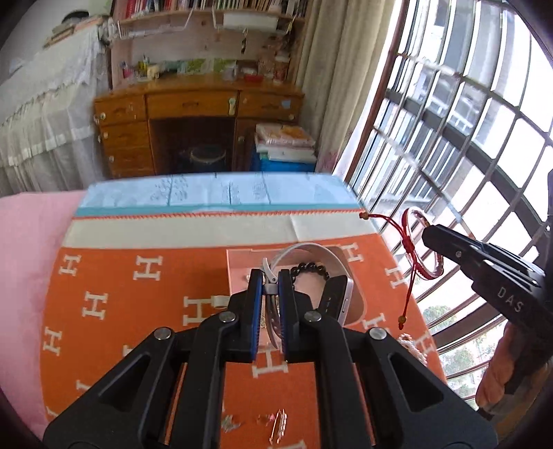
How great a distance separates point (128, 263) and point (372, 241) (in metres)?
0.45

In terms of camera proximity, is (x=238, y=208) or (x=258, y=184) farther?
(x=258, y=184)

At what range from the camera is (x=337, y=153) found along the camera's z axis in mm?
771

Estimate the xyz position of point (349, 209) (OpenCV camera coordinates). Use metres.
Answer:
(0.179, -0.016, 0.457)

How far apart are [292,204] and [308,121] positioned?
0.79m

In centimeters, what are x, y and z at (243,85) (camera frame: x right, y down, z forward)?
(-14.4, -68.5, 95.2)

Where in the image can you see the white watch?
(347, 300)

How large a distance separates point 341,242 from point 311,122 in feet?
2.70

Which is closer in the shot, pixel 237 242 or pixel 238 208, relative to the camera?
pixel 237 242

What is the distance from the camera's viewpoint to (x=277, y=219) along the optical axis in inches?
15.71

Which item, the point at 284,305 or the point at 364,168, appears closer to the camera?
the point at 284,305

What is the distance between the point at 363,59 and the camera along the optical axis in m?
0.52

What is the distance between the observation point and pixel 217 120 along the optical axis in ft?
3.90

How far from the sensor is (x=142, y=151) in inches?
40.99

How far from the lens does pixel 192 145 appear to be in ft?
4.34

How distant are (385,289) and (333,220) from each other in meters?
0.17

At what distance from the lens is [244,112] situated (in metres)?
1.01

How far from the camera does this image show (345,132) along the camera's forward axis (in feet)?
2.33
